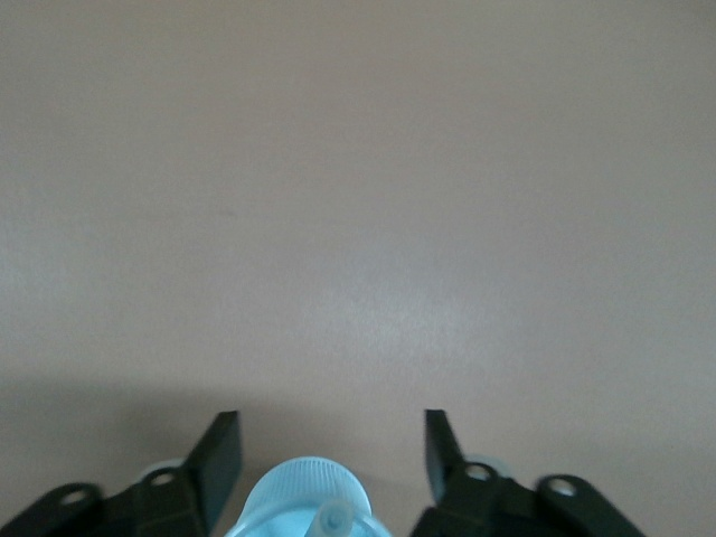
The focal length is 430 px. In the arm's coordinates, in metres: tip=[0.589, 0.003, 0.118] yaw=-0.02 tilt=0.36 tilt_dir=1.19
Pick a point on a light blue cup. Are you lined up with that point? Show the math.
Light blue cup: pixel (307, 503)
Going straight down, the gripper lands at: (318, 404)
Gap right in the picture ≈ -0.007 m
Gap up in the picture ≈ -0.042 m
Picture right, in the arm's axes = (cos(yaw), sin(yaw)) = (cos(-0.02), sin(-0.02)) = (1.000, -0.020)
Picture up, in the arm's axes = (-sin(yaw), cos(yaw)) = (0.020, 1.000)
Move = gap right × picture right + gap up × picture up = -0.007 × (1.000, -0.020) + (-0.042) × (0.020, 1.000) = (-0.008, -0.042) m
Target = tip + move = (0.589, 0.003) + (-0.008, -0.042) = (0.581, -0.039) m
Distance to move = √((-0.008)² + (-0.042)²) = 0.043 m
Lined up (within 0.02 m)? 0.043 ≥ 0.02, so no
